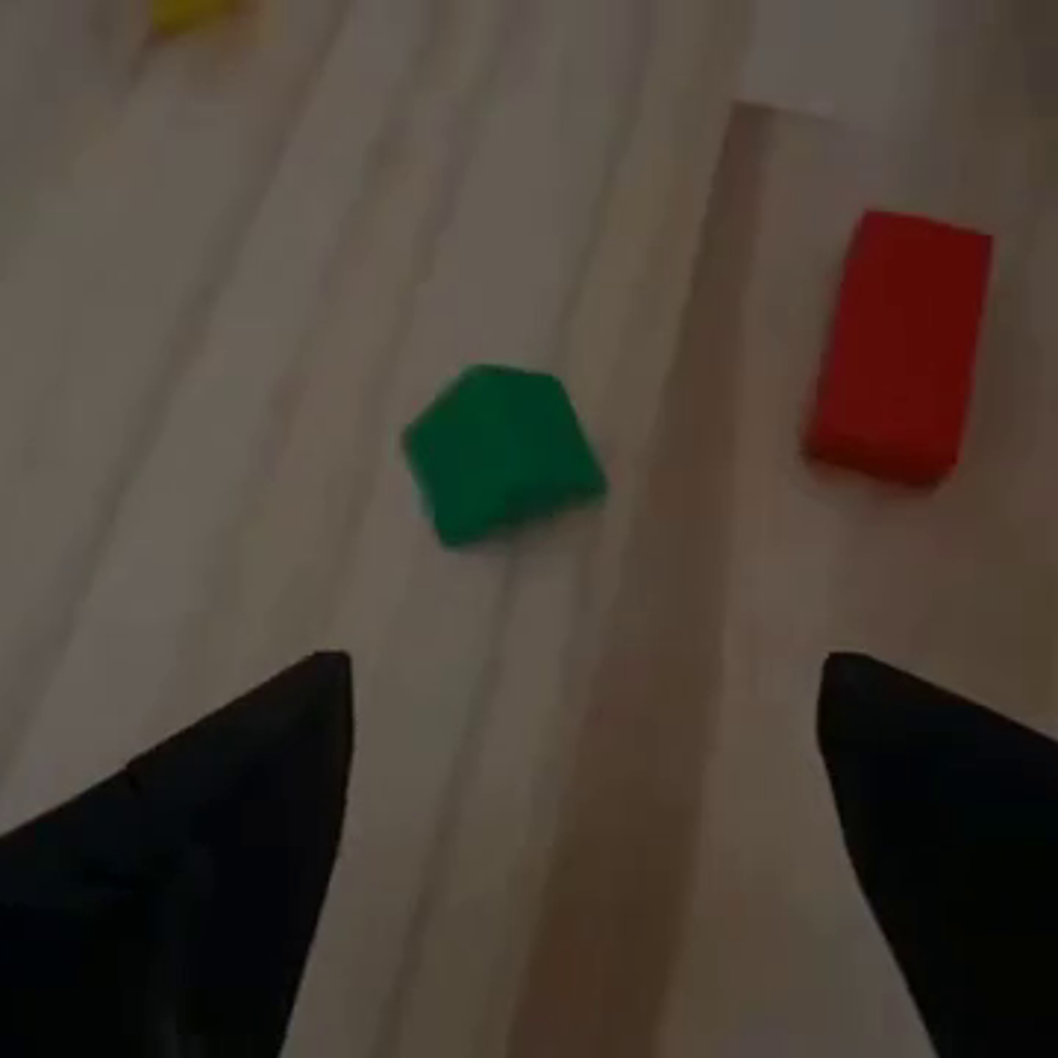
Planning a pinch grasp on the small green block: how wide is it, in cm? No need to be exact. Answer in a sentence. It's about 4 centimeters across.
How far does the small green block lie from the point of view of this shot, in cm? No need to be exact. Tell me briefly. Around 21 centimeters.
